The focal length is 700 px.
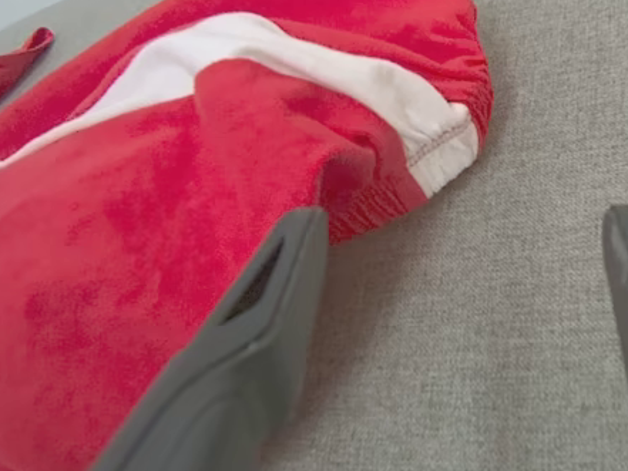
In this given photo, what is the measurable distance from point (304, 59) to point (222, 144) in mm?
28

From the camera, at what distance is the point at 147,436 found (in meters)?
0.076

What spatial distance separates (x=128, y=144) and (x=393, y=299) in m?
0.075

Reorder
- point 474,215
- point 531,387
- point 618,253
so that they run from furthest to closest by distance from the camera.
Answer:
point 474,215
point 531,387
point 618,253

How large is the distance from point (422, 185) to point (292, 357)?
9.9 centimetres

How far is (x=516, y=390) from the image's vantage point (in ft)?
0.491

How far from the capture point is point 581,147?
0.545ft

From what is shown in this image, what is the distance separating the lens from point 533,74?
0.189 meters

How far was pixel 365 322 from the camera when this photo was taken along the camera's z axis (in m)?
0.183

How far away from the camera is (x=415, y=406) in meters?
0.164

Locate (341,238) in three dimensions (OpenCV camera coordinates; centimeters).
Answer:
(0.7, 0.1, 19.4)

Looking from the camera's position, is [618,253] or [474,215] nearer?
[618,253]

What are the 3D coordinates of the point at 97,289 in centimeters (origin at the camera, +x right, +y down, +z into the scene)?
(-4.5, 1.1, 16.8)

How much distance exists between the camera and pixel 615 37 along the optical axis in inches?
6.98

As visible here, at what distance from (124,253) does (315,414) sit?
0.059 m

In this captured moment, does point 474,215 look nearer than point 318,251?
No

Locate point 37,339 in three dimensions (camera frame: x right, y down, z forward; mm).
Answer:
(-56, 21, 165)

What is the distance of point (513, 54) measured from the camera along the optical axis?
0.649 feet

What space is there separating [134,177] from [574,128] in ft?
0.356

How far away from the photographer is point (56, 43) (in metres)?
0.459

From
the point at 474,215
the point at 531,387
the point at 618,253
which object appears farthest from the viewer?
the point at 474,215

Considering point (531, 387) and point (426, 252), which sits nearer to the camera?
point (531, 387)

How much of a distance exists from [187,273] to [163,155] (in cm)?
3.1
